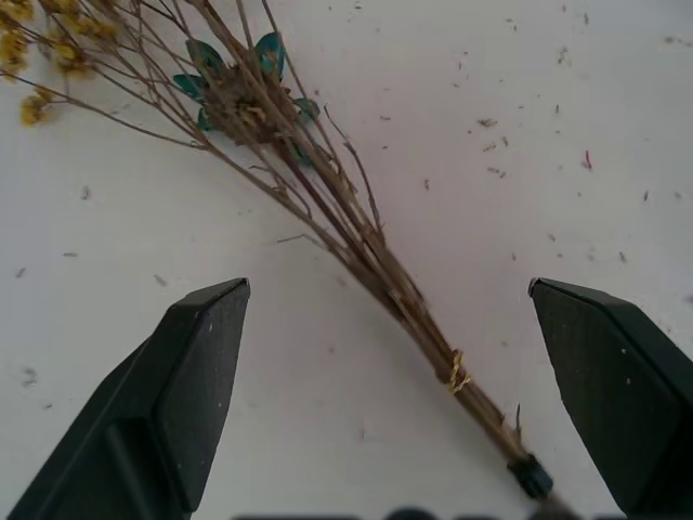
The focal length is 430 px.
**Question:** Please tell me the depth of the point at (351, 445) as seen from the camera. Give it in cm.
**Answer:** 13.9 centimetres

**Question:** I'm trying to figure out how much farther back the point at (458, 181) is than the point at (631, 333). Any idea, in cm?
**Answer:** 9.3 centimetres

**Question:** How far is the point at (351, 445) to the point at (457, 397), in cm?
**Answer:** 3.8 centimetres

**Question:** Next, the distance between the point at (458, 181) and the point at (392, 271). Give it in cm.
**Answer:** 5.1 centimetres

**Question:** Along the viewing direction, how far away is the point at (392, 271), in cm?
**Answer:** 13.9 centimetres

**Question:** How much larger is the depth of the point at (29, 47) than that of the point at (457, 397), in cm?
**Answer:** 4.8 centimetres

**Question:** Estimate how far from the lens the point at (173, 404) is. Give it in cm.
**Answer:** 6.4 centimetres

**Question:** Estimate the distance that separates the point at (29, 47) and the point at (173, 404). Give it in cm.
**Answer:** 19.7 centimetres

